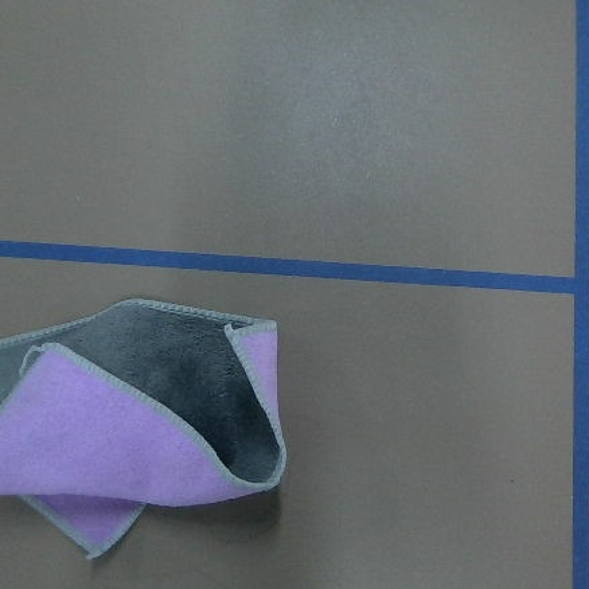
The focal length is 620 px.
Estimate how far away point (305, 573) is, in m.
0.352
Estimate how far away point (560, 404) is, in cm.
36.6
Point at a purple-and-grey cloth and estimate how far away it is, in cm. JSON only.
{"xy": [116, 410], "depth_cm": 32.4}
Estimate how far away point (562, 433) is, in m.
0.363
